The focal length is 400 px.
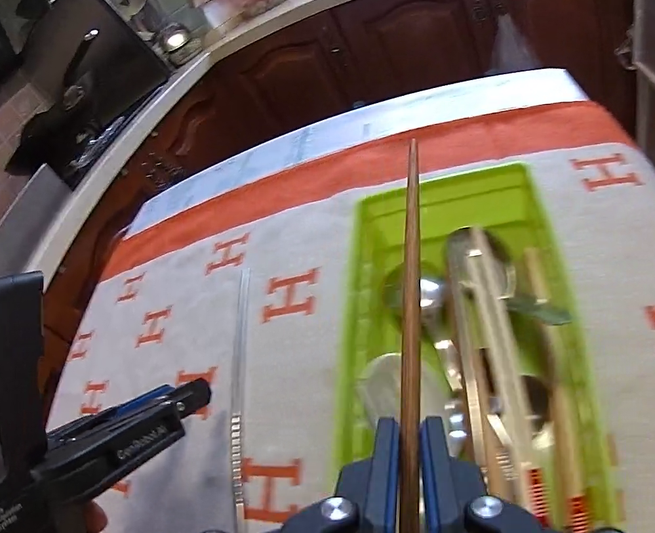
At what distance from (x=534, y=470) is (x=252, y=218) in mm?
352

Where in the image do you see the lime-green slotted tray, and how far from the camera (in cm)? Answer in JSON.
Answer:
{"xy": [368, 241], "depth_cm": 26.1}

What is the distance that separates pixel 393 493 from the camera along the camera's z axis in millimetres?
76

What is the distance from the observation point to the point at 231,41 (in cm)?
95.1

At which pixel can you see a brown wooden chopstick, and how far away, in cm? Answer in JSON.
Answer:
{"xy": [411, 293], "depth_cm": 14.0}

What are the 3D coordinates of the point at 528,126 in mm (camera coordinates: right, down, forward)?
(177, -137, 323)

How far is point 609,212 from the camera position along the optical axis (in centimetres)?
22.7

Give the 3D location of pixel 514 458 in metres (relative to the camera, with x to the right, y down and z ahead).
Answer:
(0.081, 0.085, 0.149)

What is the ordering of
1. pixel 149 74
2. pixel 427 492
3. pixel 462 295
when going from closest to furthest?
pixel 427 492 < pixel 462 295 < pixel 149 74

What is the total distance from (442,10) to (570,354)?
0.938 meters

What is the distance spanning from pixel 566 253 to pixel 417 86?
0.887 metres

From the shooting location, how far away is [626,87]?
2.596ft

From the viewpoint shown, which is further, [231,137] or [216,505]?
[231,137]

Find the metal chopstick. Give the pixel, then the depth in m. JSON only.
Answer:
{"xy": [240, 359], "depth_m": 0.296}

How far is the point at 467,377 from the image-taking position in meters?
0.185

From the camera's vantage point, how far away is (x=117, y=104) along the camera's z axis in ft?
3.207

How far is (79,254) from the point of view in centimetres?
60.0

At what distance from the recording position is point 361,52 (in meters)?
0.928

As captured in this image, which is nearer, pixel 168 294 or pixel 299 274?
pixel 299 274

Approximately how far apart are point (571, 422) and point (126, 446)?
207mm
